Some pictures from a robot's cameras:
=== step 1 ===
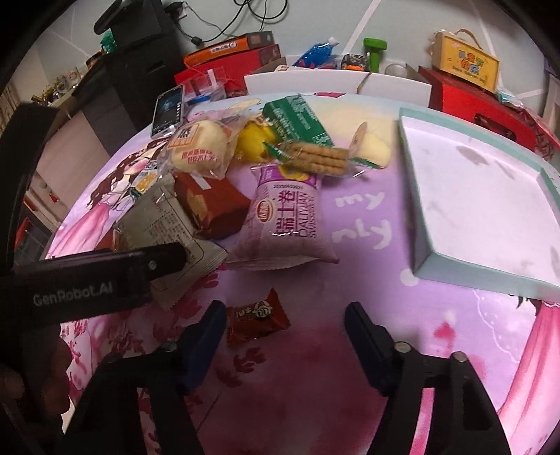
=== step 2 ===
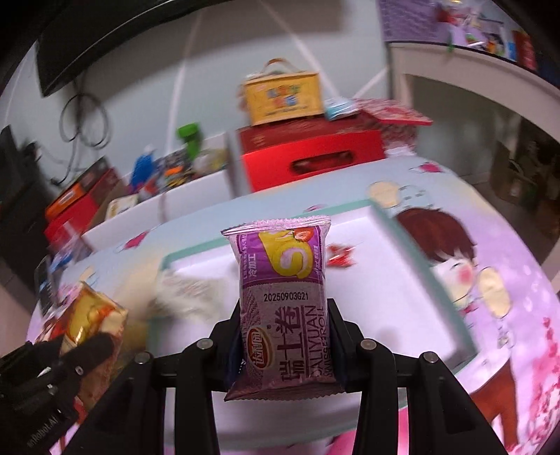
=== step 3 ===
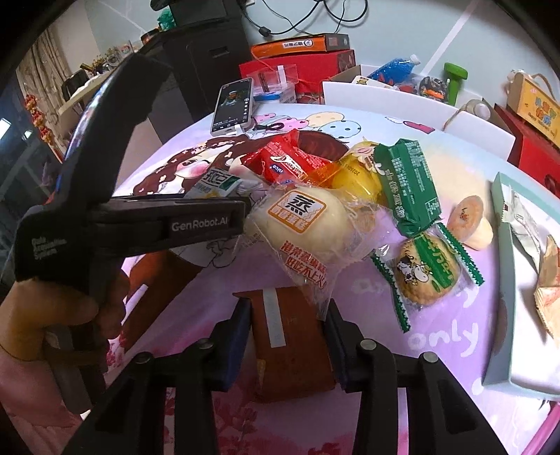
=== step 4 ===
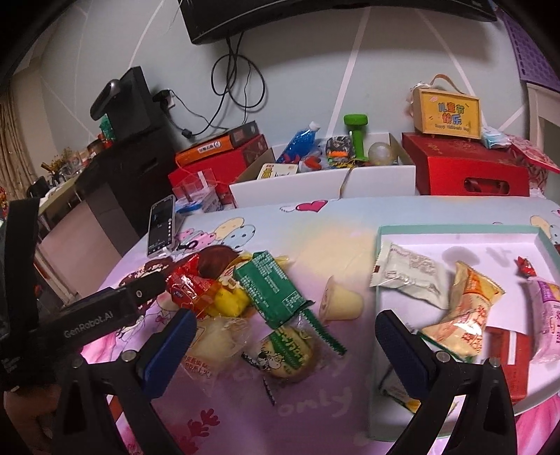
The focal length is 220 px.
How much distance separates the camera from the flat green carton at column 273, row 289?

Looking through the camera, the flat green carton at column 273, row 289 is about 21.0 cm away.

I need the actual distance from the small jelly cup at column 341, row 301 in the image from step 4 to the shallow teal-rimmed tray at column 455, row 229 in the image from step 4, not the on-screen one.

In the real scene, the small jelly cup at column 341, row 301 in the image from step 4 and the shallow teal-rimmed tray at column 455, row 229 in the image from step 4 are separated by 18.6 cm, point to point.

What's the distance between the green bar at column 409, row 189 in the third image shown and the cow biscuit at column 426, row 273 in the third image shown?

A straight line from the green bar at column 409, row 189 in the third image shown to the cow biscuit at column 426, row 273 in the third image shown would be 6.5 cm long.

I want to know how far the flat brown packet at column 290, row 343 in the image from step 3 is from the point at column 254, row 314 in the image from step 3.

The point at column 254, row 314 in the image from step 3 lies at a distance from the flat brown packet at column 290, row 343 in the image from step 3 of about 2.6 cm.

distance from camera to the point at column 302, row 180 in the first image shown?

The point at column 302, row 180 in the first image shown is at a depth of 14.8 cm.

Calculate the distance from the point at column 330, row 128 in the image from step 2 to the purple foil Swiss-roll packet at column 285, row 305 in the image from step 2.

From the point at column 330, row 128 in the image from step 2 to the purple foil Swiss-roll packet at column 285, row 305 in the image from step 2 it is 48.4 cm.

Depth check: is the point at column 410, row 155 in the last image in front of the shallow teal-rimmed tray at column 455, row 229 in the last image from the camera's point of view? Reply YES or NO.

NO

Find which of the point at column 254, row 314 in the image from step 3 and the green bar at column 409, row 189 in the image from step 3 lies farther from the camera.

Of the two, the point at column 254, row 314 in the image from step 3 and the green bar at column 409, row 189 in the image from step 3, the farther is the green bar at column 409, row 189 in the image from step 3.

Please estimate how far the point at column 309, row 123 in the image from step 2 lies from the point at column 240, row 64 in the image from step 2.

The distance from the point at column 309, row 123 in the image from step 2 to the point at column 240, row 64 in the image from step 2 is 28.4 cm.

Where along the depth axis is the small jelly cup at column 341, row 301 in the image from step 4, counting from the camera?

Along the camera's viewing axis, the small jelly cup at column 341, row 301 in the image from step 4 is 18.9 cm out.

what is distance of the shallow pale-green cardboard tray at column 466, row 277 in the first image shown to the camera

From where the picture was taken, the shallow pale-green cardboard tray at column 466, row 277 in the first image shown is about 10.3 cm away.

